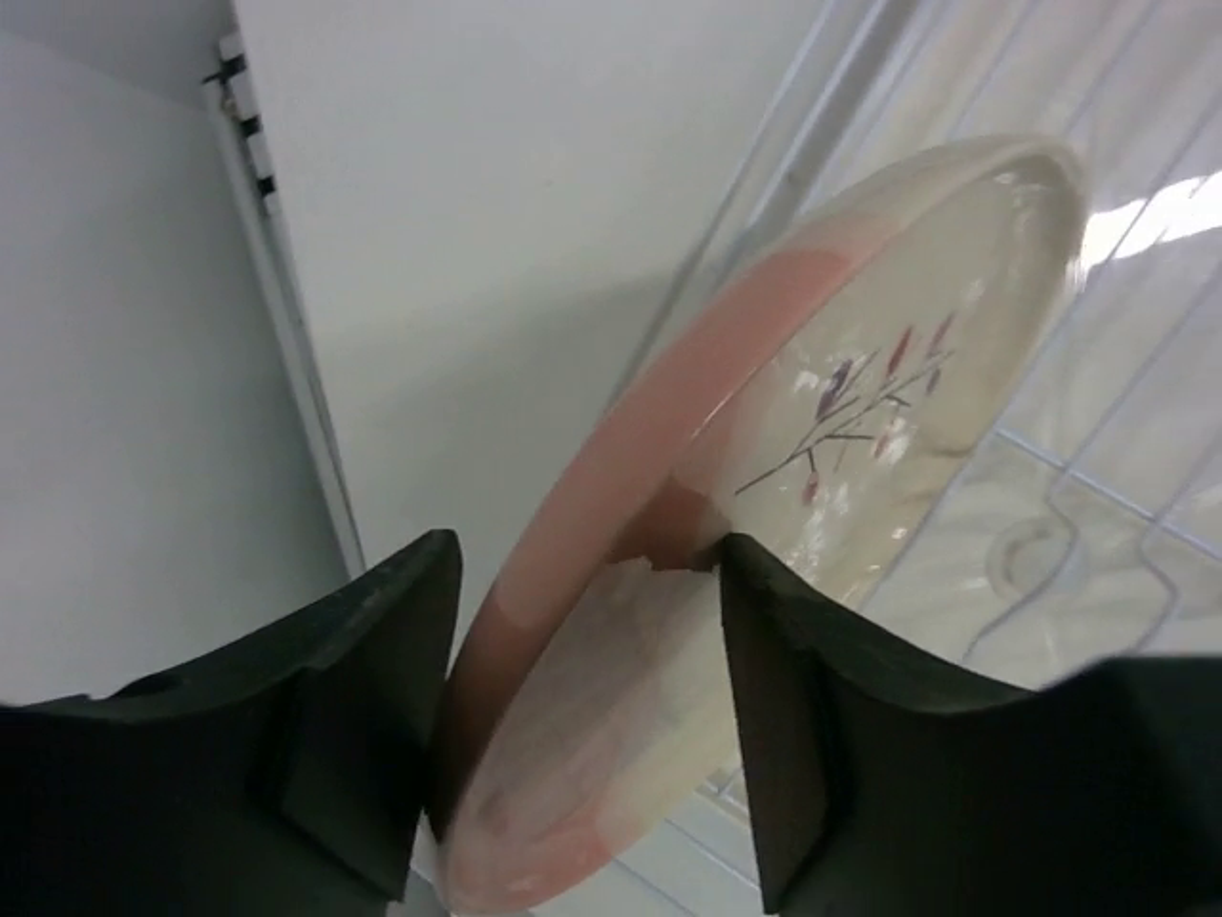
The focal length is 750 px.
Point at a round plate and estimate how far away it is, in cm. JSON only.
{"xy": [812, 415], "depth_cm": 13.2}
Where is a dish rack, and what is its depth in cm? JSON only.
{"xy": [1066, 553], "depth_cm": 26.8}
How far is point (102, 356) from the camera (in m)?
0.351
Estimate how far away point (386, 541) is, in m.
0.359
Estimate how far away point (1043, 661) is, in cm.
27.6
